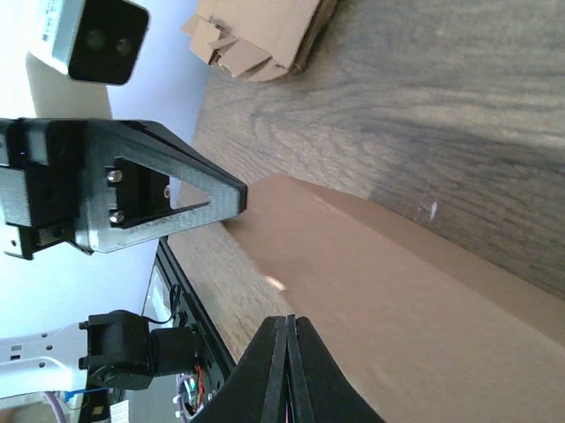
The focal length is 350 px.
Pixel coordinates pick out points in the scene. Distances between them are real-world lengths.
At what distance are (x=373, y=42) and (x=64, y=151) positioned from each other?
25.0 centimetres

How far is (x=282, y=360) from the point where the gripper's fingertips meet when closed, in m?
0.026

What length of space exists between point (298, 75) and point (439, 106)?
18.5cm

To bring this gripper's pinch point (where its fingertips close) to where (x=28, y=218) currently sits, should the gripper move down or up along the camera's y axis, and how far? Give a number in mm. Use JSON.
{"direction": "up", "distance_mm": 31}

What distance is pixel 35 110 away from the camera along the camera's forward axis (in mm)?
163

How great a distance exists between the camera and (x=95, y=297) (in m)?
0.718

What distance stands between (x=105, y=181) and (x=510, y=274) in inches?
8.46

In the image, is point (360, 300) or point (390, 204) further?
point (390, 204)

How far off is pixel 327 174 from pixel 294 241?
16.0 centimetres

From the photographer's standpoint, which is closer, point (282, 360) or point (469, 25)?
point (282, 360)

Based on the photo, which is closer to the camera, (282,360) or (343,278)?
(282,360)

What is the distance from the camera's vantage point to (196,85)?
0.665m

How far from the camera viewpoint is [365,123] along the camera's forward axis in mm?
286

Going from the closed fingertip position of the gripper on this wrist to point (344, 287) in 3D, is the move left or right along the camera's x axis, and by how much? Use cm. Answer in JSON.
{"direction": "right", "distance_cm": 2.4}

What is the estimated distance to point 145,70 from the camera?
61.1 cm

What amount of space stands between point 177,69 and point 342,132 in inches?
17.99

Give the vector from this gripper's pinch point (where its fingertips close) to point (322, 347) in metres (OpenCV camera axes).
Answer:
(0.007, -0.005, -0.022)

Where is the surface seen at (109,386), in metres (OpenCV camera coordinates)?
(-0.205, 0.209, 0.407)

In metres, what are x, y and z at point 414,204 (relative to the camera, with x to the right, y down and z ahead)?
(0.093, -0.005, 0.239)

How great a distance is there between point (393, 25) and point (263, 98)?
7.66 inches

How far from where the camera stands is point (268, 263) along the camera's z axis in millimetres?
155

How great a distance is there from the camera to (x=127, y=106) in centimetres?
61.9

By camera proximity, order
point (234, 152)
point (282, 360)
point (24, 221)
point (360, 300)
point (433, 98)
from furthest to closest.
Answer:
point (234, 152) > point (433, 98) > point (24, 221) > point (360, 300) > point (282, 360)

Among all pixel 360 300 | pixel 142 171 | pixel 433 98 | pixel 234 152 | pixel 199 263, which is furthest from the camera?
pixel 199 263

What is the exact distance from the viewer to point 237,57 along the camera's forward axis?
41.6 cm

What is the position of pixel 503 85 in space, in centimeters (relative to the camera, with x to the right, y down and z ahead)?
(13.0, -7.4, 19.9)

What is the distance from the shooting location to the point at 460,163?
215mm
